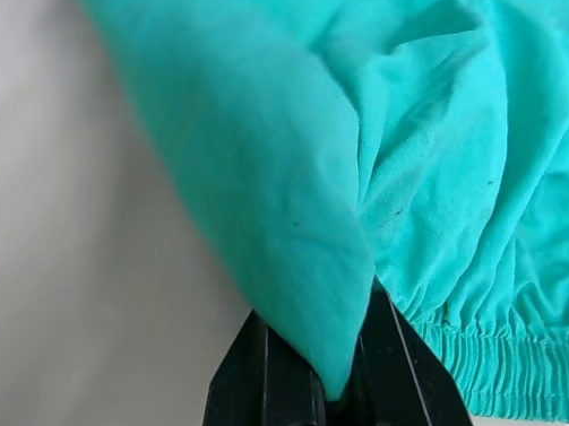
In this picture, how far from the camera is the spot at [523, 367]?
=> Approximately 113 mm.
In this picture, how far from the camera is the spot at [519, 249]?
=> Approximately 129 mm.
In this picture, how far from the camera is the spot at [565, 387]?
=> Approximately 114 mm.
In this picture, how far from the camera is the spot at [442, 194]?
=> Approximately 109 mm.
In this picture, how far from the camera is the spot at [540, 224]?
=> Approximately 137 mm.
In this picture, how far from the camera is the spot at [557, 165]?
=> Approximately 143 mm.
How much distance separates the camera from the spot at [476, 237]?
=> Approximately 115 mm.
